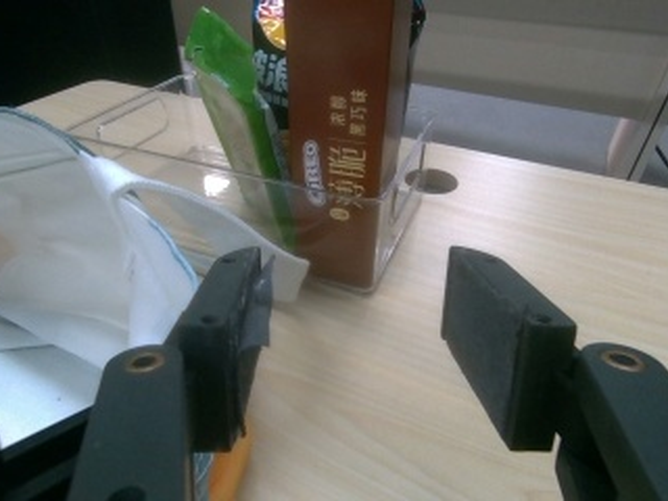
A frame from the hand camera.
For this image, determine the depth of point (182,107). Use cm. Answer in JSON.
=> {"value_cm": 46.6}
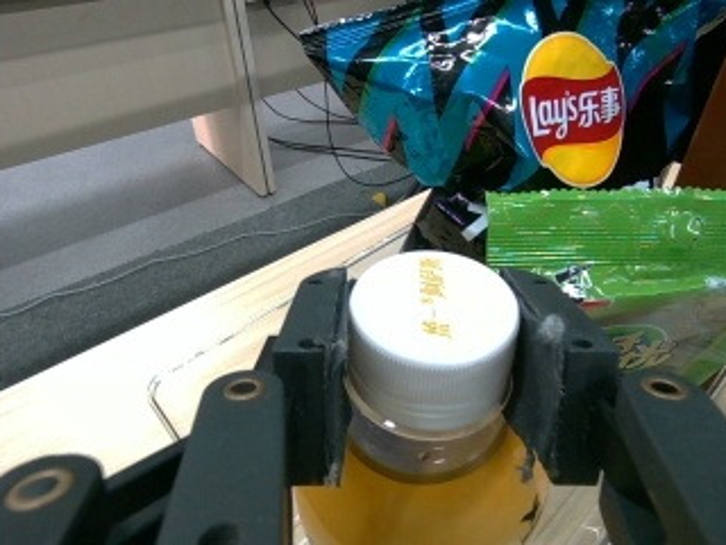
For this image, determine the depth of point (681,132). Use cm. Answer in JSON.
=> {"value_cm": 20.3}
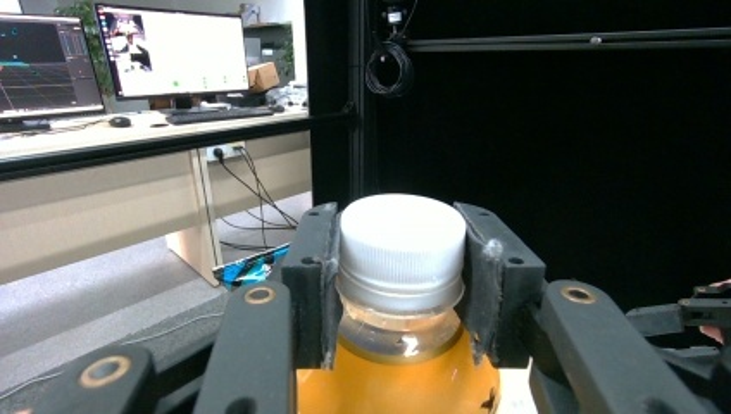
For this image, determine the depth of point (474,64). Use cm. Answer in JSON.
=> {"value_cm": 113.9}
